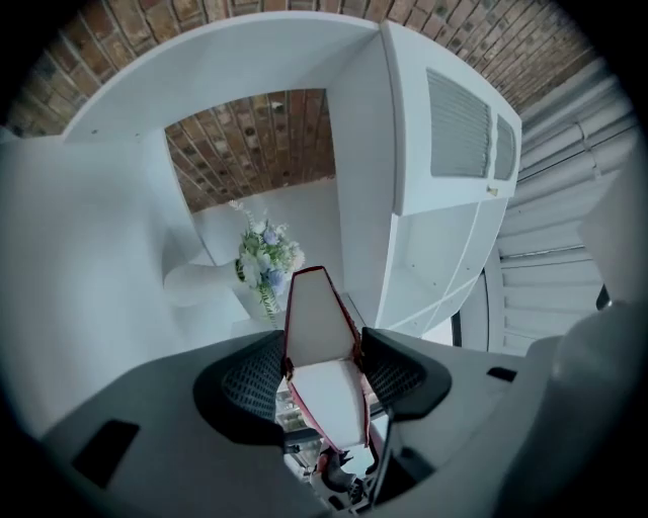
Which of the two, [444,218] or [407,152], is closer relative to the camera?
[407,152]

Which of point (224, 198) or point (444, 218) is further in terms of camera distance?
point (224, 198)

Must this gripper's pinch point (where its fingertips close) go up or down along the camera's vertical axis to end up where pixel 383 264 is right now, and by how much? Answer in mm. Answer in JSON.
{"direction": "up", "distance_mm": 40}

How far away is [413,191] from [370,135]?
0.441ft

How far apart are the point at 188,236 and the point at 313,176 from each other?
2.505 feet

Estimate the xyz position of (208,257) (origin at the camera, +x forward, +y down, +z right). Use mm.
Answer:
(425, -3, -385)

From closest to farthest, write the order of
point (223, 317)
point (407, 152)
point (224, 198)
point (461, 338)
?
1. point (407, 152)
2. point (223, 317)
3. point (224, 198)
4. point (461, 338)

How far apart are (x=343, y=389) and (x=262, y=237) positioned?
335 millimetres

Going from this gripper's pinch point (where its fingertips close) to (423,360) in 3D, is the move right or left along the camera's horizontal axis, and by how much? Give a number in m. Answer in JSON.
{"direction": "right", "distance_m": 0.031}

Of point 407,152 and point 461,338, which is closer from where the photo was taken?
point 407,152

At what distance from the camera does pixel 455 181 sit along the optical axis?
0.231m

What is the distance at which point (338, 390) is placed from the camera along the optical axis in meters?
0.078

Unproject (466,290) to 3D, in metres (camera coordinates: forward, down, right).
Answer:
(0.664, 0.179, 0.766)

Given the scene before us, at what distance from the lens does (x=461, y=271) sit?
630 mm

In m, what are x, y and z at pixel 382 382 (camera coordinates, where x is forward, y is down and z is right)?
(0.070, 0.070, 0.031)

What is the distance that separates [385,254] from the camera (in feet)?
1.001

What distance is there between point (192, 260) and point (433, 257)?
0.823 metres

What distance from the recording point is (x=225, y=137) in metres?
0.430

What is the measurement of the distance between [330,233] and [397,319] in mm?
588

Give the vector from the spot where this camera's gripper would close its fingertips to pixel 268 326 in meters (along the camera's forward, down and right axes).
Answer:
(0.420, 0.203, -0.227)

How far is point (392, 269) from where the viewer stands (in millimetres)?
703

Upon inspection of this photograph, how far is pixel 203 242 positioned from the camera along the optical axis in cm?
40.7

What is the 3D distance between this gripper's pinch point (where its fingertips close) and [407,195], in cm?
22.5

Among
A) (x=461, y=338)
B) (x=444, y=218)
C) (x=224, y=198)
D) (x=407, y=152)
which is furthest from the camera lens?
(x=461, y=338)

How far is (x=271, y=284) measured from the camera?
0.347 meters

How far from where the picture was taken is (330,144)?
2.112 ft

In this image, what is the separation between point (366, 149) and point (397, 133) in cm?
9.1
